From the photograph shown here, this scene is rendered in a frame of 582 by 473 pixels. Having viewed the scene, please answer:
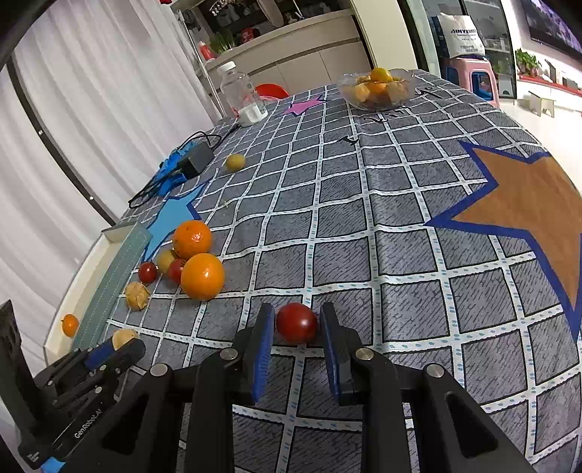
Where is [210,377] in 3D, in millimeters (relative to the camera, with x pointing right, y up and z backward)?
(-27, -45, -62)

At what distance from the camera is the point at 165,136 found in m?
1.118

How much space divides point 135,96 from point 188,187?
3.335 ft

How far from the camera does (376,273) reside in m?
0.129

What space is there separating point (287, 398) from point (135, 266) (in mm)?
273

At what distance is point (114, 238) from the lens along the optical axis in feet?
1.211

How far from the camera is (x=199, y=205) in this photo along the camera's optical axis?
29.2 centimetres

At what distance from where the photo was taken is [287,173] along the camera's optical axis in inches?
9.84

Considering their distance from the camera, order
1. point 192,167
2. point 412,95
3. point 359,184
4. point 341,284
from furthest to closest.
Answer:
point 192,167, point 412,95, point 359,184, point 341,284

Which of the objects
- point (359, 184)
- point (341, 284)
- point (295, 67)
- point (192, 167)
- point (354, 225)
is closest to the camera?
point (341, 284)

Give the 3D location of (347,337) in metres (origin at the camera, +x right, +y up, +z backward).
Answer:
(0.023, -0.041, -0.087)

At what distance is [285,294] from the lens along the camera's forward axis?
14.5 centimetres

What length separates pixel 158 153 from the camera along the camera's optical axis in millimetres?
933

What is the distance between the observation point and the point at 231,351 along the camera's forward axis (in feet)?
0.256

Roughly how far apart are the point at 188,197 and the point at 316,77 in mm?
1397

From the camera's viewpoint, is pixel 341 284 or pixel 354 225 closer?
pixel 341 284

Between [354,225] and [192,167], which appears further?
[192,167]

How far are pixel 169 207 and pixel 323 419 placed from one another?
1.177 feet

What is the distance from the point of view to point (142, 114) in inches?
34.86

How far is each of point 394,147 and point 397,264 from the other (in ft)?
0.462

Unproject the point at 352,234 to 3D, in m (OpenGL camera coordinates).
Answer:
(0.042, 0.002, -0.156)

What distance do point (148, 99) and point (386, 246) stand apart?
1428 millimetres

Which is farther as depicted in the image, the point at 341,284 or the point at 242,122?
the point at 242,122
